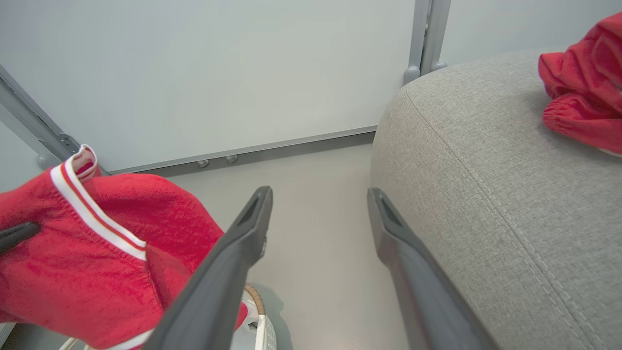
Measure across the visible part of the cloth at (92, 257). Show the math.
Real size ≈ 13.5 cm
Opposite edges: (61, 333), (127, 174)
Apparent size = √((127 - 61)² + (333 - 174)²) = 172 px
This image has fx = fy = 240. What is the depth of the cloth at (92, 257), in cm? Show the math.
Depth = focal length · real size / apparent size = 240 · 13.5 / 172 = 18.8 cm
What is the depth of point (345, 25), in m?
0.519
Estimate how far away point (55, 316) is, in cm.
16.8
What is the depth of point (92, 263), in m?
0.185
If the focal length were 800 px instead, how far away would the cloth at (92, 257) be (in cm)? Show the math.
Depth = focal length · real size / apparent size = 800 · 13.5 / 172 = 62.8 cm
